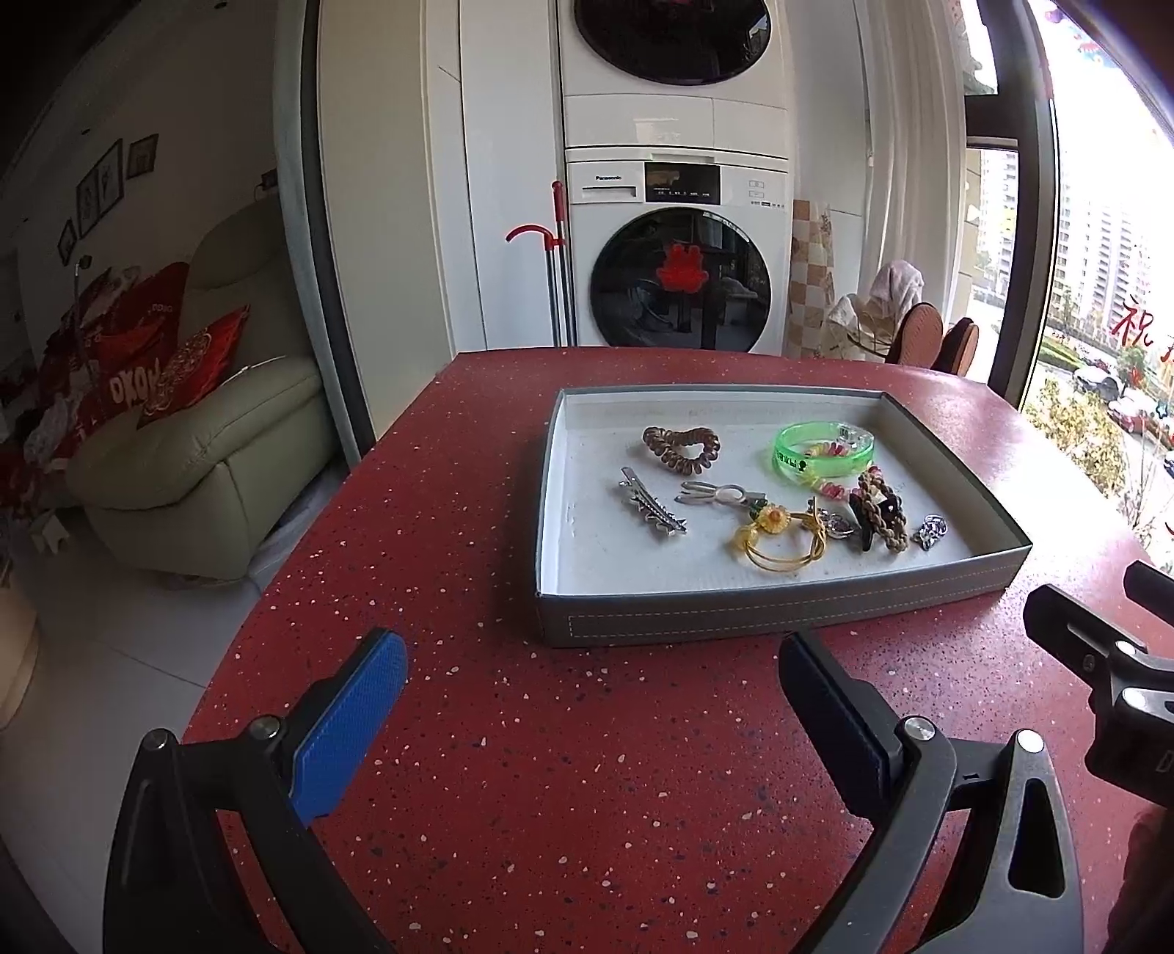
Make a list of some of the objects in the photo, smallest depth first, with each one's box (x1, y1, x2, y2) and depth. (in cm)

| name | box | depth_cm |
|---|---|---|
| brown coil hair tie | [858, 465, 909, 553] | 22.4 |
| silver hair clip | [911, 514, 948, 551] | 22.9 |
| gray shallow tray | [536, 385, 1031, 647] | 23.4 |
| silver hair clip | [817, 508, 857, 540] | 24.3 |
| gold bracelet | [732, 498, 827, 572] | 24.7 |
| silver hair clip | [619, 467, 687, 536] | 26.2 |
| silver hair clip | [676, 481, 768, 509] | 28.3 |
| brown beaded hair tie | [643, 427, 720, 476] | 30.5 |
| green plastic bracelet | [773, 422, 875, 483] | 30.9 |
| brown chair | [933, 317, 980, 376] | 70.1 |
| white washing machine | [567, 148, 793, 354] | 102.8 |

